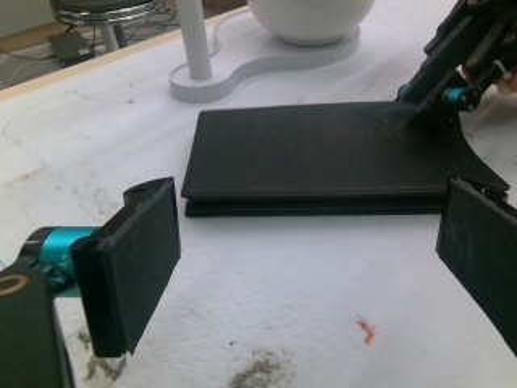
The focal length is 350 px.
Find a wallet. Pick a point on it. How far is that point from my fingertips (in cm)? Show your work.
Where the fingertips would meet: at (307, 217), depth ≈ 11.4 cm
Wallet: at (323, 159), depth ≈ 22.2 cm
Forward = object depth − fingertip depth = 22.2 − 11.4 = 10.8 cm
Right of the fingertips ≈ 1.9 cm
Down from the fingertips ≈ -3.0 cm
Total distance = √(forward² + right² + down²) = √(10.8² + 1.9² + (-3.0)²) = 11.4 cm
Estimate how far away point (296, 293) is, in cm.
17.3
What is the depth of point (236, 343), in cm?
15.5
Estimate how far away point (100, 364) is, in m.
0.148
